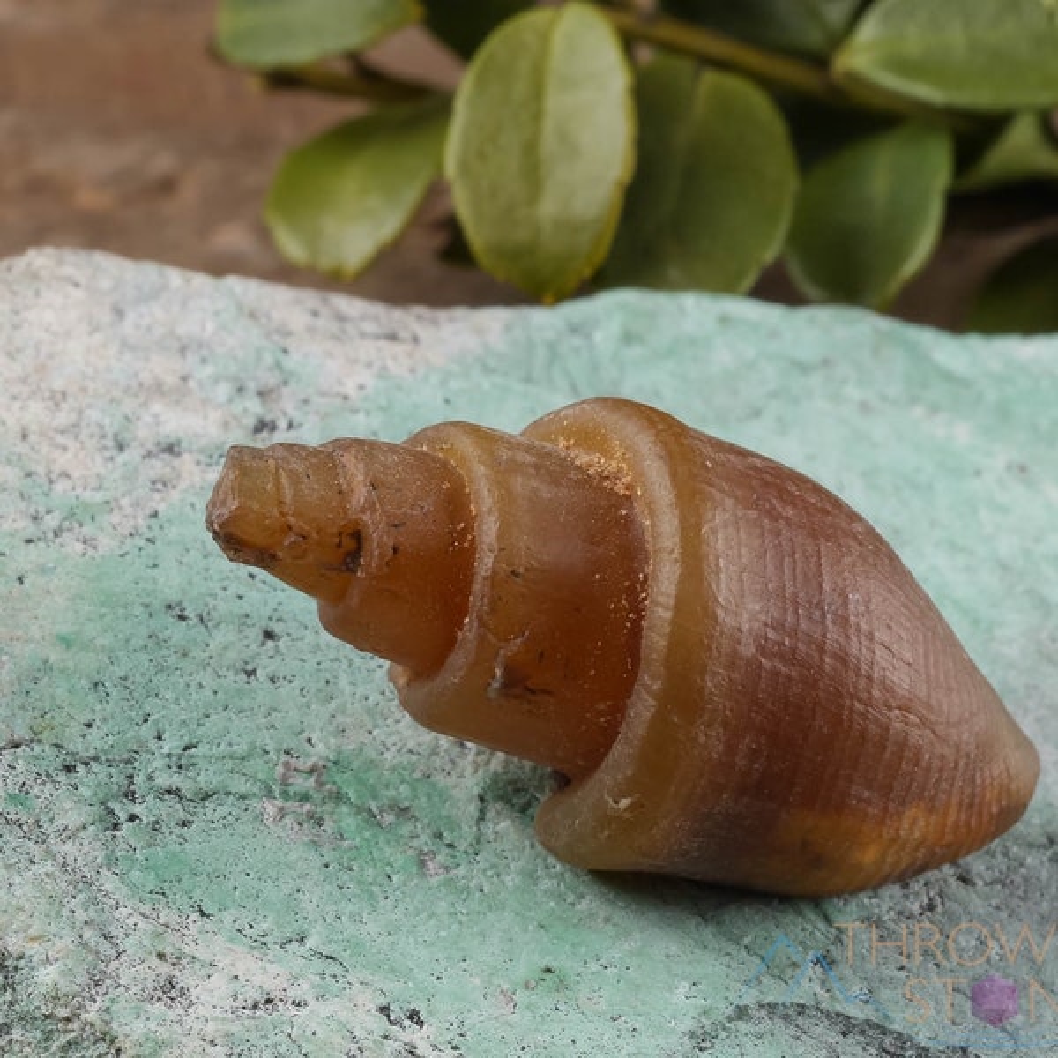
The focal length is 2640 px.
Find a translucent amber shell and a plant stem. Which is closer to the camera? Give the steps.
Translucent amber shell: pixel (653, 639), depth: about 10.4 cm
Plant stem: pixel (778, 67), depth: about 15.9 cm
Compare the depths: 10.4 < 15.9
Closer to the camera: translucent amber shell
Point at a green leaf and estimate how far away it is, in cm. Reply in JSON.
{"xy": [704, 182], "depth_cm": 15.1}
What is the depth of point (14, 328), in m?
0.12
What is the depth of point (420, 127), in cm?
16.0
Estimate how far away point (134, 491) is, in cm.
11.7
